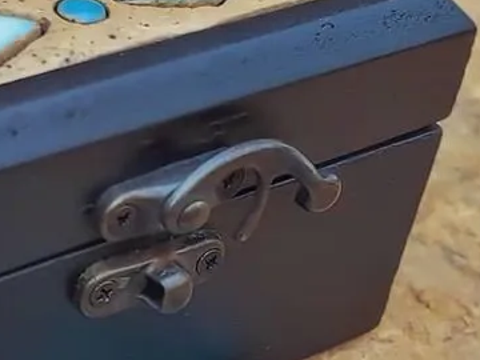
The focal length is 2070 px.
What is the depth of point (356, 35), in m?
0.329
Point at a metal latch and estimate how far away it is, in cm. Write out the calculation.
Position in the image: (188, 222)
Endpoints: (76, 299), (302, 155)
Apparent size = sqrt((302 - 76)^2 + (299 - 155)^2) = 268 px
Physical size ≈ 4.1 cm
Distance = focal length * physical size / apparent size = 2070 * 4.1 / 268 = 31.7 cm
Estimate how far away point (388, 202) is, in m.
0.353
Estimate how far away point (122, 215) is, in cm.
30.8
